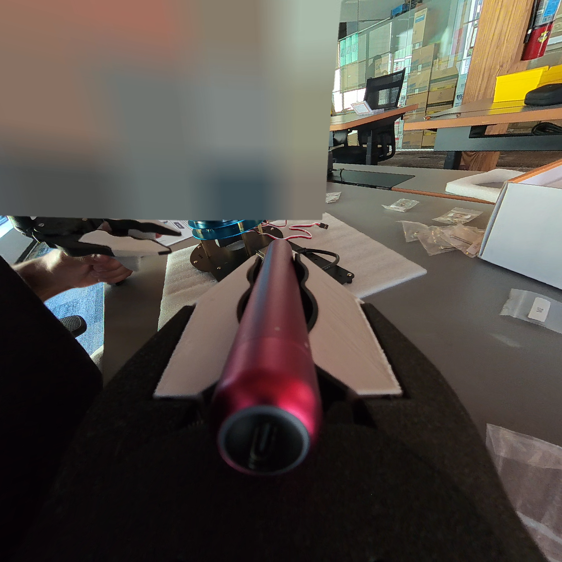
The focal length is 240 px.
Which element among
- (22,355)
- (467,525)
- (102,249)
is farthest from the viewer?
(102,249)

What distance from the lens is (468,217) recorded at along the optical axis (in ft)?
1.183

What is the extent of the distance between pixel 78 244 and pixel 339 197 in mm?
472

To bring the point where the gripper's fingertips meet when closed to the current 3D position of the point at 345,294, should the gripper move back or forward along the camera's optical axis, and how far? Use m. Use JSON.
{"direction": "back", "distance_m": 0.052}

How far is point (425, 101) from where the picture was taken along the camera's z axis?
3484 millimetres

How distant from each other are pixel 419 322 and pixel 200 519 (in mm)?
231

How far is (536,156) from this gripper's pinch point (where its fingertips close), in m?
3.929

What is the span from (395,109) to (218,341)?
2174 millimetres

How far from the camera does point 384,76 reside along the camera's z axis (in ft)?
7.004

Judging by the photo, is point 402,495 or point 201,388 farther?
point 201,388

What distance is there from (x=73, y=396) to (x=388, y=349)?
0.292m

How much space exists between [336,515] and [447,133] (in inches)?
57.62

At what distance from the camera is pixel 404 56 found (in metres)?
3.506

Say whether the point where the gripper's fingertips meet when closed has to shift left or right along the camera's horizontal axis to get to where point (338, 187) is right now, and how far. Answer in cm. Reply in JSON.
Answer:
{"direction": "right", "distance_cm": 14.9}

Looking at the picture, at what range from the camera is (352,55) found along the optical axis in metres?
4.081

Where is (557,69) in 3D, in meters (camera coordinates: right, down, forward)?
(1.159, -0.886, 0.987)

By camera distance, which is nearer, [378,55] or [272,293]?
[272,293]

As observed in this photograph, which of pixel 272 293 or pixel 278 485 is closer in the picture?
pixel 278 485

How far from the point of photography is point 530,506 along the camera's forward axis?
4.58 inches

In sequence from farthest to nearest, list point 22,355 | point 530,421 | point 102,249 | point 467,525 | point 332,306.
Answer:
1. point 102,249
2. point 22,355
3. point 530,421
4. point 332,306
5. point 467,525

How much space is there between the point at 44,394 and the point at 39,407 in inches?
0.45

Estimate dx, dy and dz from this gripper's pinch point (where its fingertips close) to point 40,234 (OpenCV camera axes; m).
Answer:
(-0.285, -0.040, 0.128)

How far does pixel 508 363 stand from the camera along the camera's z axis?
17.6cm

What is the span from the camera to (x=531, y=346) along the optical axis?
0.602 feet

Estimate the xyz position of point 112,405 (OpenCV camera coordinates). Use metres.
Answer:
(-0.043, 0.032, 0.060)

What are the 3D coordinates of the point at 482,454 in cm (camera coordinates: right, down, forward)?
(4.4, 3.8, 5.1)

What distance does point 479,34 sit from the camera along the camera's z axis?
68.12 inches
